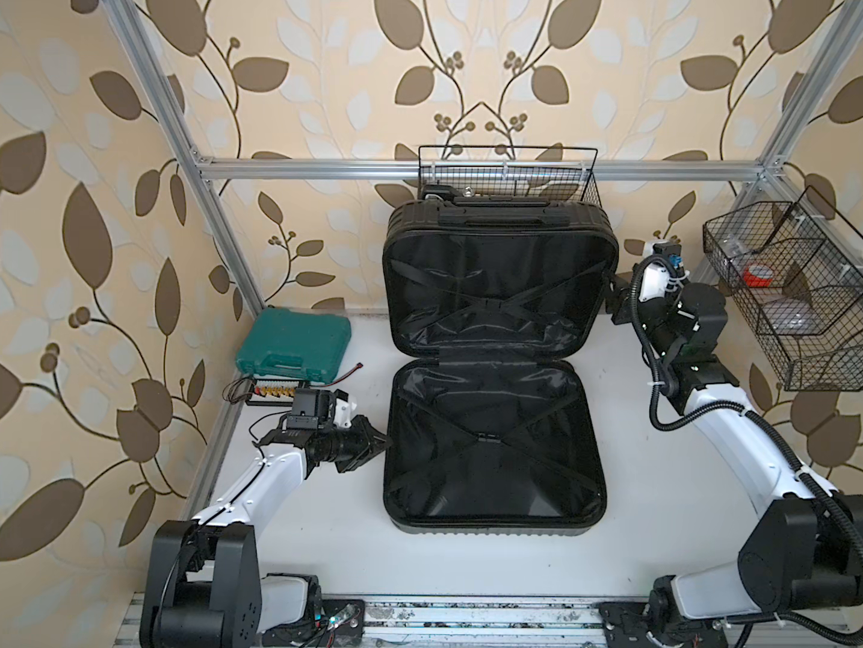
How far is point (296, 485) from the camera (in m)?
0.608
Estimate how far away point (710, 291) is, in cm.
61.0
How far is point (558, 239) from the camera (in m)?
0.865
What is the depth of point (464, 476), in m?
0.909
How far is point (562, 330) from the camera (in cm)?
100.3
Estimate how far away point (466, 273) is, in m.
0.914
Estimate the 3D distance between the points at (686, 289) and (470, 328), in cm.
51.8
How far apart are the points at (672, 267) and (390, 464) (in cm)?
58.6
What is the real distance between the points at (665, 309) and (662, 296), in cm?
2.0
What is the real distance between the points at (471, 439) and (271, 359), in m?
0.547
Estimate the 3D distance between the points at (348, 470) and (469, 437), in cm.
24.5
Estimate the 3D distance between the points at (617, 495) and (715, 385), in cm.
43.0
